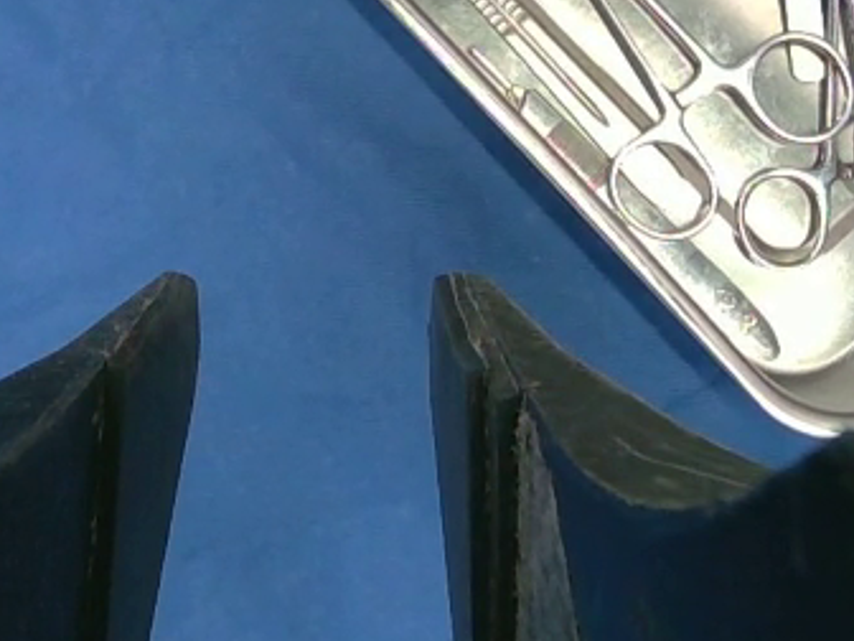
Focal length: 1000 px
Query: How far are the gripper fingertips from the blue cloth near (123, 80)? [mm] No need to be exact.
Result: 167 mm away.
